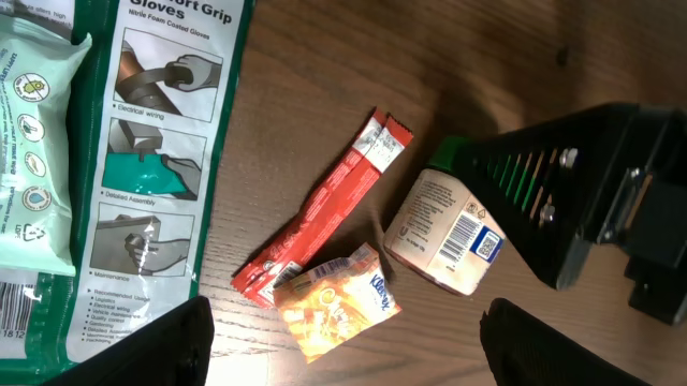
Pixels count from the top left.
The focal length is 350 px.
For a straight-on approach to the pale green pack at (41, 59), shift the end effector 14 cm left and 6 cm up.
To reach the barcode at (454, 248), the hand has to go right.
Projected onto the approach axis, the distance from the fingertips to the pale green pack at (41, 59) comes to 10 cm.
The barcode at (454, 248) lies at roughly 20 cm from the camera.
